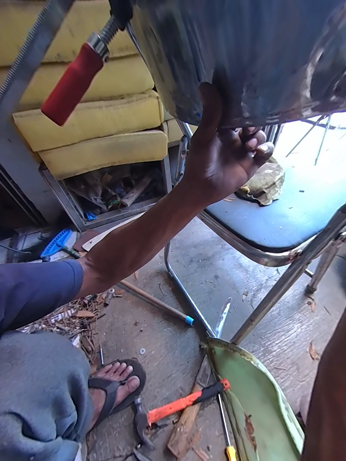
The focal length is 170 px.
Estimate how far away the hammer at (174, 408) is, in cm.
44.8
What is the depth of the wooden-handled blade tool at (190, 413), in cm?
47.0
